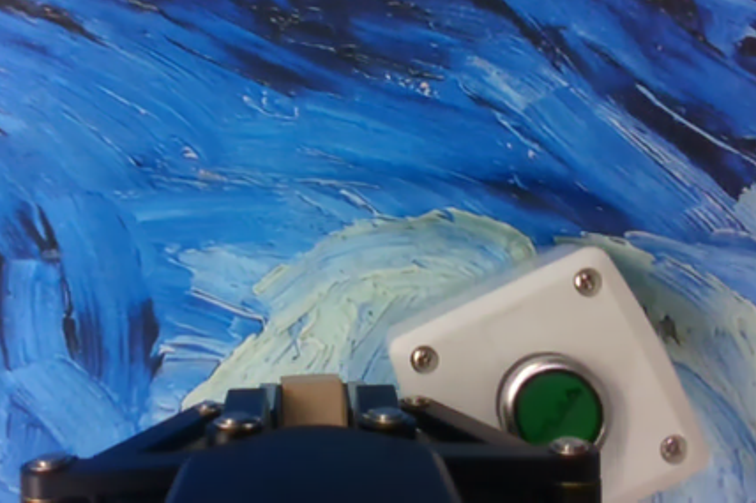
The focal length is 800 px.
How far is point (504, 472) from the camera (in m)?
0.118
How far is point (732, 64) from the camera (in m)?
0.295
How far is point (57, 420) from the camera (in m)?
0.298
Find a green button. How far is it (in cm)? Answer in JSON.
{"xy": [557, 408], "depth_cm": 20.9}
